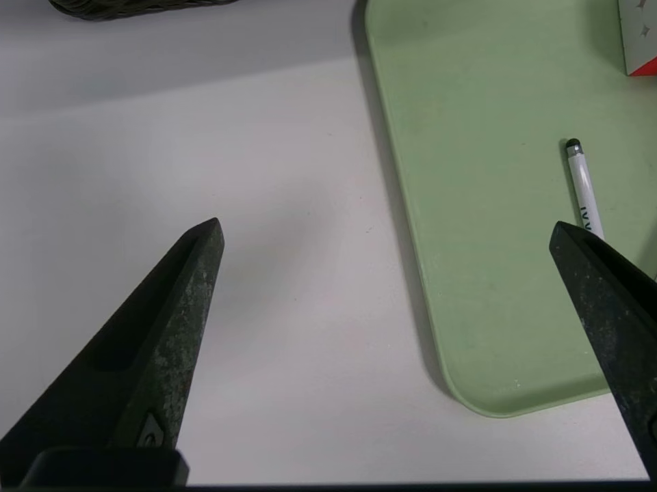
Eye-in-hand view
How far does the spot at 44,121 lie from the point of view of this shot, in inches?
About 10.6 in.

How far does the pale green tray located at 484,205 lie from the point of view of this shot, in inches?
About 10.2 in.

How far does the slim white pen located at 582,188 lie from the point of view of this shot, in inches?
About 10.0 in.

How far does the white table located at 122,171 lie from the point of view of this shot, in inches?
About 10.5 in.

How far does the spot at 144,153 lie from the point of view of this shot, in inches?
About 10.5 in.

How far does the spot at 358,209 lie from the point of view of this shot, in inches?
About 10.3 in.

